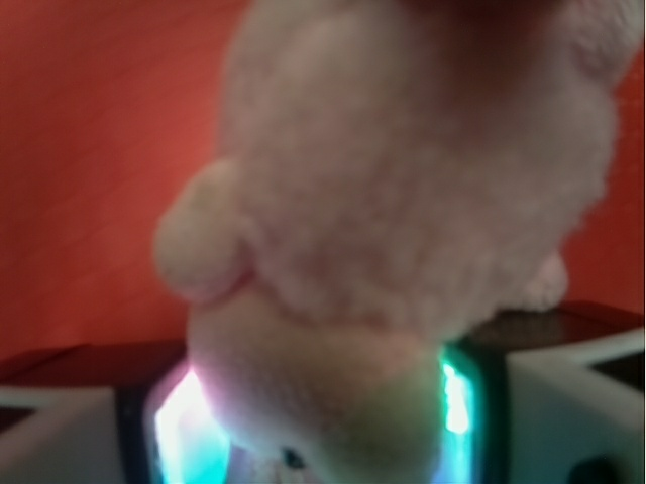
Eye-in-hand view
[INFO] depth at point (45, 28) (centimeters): 7.5
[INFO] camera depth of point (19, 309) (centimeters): 7.4
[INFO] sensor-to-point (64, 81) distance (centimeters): 7.6
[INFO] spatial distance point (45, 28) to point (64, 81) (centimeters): 1.7
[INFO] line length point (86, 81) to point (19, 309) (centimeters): 5.7
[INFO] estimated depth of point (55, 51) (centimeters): 7.6
